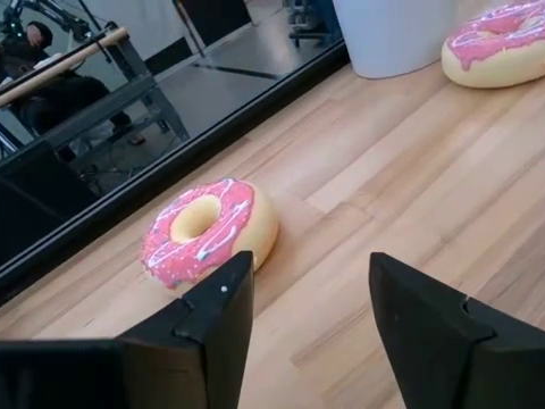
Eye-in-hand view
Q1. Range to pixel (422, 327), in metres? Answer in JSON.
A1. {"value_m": 0.073}

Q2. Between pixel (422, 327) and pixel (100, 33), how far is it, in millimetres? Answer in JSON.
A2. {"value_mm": 2791}

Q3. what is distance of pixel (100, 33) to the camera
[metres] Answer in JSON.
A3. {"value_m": 2.367}

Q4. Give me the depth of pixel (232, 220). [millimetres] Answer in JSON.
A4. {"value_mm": 197}

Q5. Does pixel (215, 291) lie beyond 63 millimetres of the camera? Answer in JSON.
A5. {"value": true}

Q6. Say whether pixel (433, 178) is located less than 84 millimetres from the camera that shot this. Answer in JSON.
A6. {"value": false}

